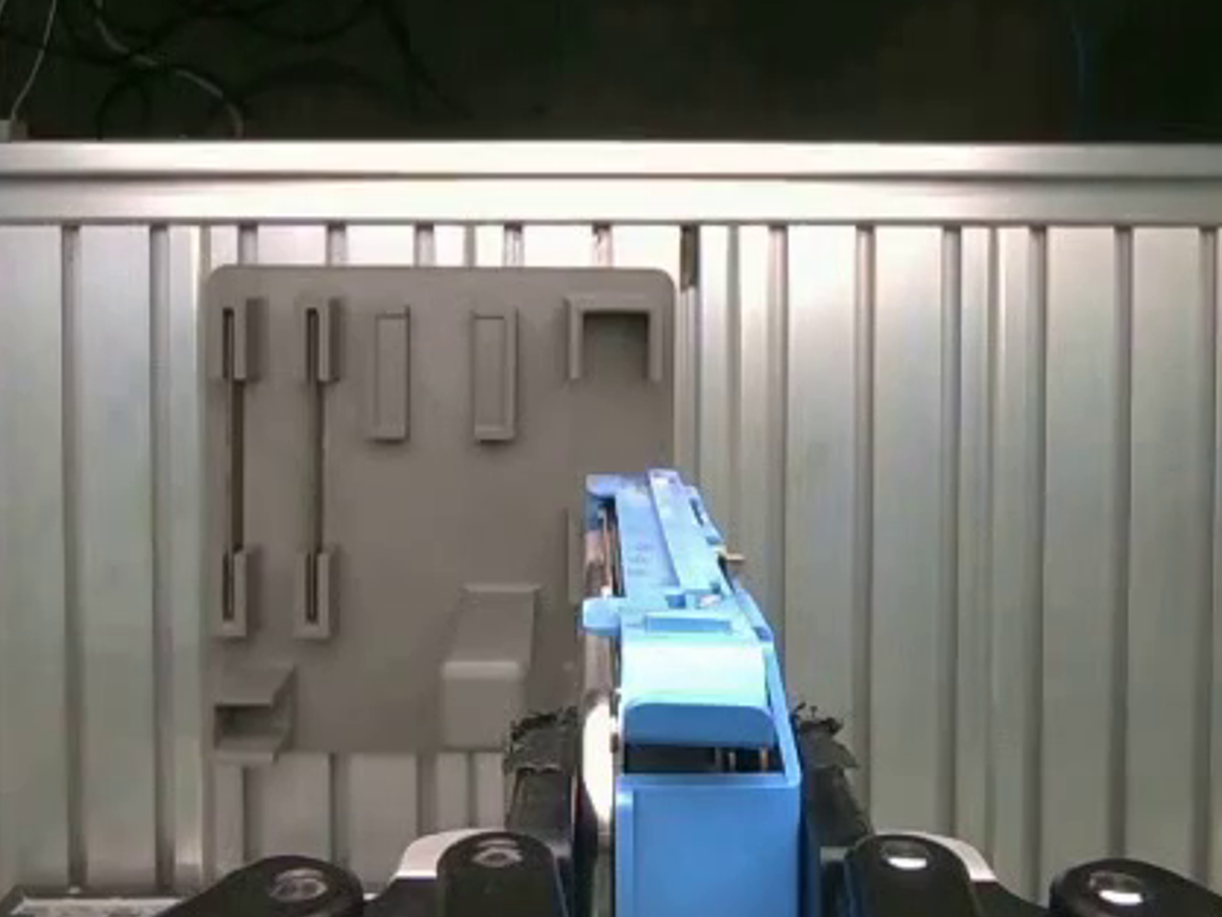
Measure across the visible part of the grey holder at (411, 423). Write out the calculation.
True size ≈ 21.4 cm
Edges: (438, 270), (438, 748)
Apparent size = 748 − 270 = 478 px
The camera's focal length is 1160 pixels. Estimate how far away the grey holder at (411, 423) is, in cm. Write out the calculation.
Depth = focal length × true size / apparent size = 1160 × 21.4 / 478 = 51.9 cm
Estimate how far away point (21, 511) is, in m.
0.519
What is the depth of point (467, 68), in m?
1.342
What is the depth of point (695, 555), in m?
0.189
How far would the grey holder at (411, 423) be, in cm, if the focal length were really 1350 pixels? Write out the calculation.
Depth = focal length × true size / apparent size = 1350 × 21.4 / 478 = 60.4 cm
